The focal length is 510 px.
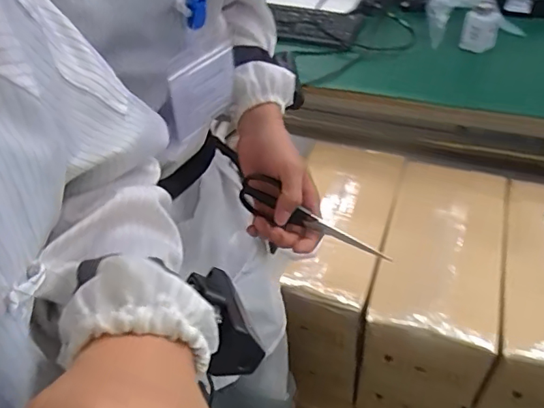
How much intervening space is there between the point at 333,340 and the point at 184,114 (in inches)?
23.15

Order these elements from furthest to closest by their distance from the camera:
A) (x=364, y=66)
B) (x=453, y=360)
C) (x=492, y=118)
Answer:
(x=364, y=66), (x=492, y=118), (x=453, y=360)

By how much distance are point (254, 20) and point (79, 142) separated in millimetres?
374

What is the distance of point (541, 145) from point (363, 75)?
0.40 m

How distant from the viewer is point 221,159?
0.62 m

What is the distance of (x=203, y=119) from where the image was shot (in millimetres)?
521

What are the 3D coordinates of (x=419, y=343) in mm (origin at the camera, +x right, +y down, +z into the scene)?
(237, 224, 821)

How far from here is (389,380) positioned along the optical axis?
3.130 feet

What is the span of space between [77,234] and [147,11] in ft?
0.74

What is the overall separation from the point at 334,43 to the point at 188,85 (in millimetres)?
836

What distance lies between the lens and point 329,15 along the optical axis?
1325 mm

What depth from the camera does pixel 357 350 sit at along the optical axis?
922 mm

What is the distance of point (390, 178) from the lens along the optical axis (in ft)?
3.53

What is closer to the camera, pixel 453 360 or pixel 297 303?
pixel 453 360

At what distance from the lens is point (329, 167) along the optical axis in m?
1.09

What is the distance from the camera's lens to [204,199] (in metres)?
0.60

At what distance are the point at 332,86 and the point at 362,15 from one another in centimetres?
34.8

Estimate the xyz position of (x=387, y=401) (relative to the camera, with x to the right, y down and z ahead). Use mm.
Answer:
(234, 400, 1032)

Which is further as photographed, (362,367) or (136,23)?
(362,367)

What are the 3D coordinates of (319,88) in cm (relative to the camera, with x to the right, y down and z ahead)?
(10.4, -25.4, 112.1)

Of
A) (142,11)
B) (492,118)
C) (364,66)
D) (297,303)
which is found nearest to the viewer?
(142,11)

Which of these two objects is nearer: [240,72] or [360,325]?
[240,72]

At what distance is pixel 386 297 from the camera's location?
2.935ft
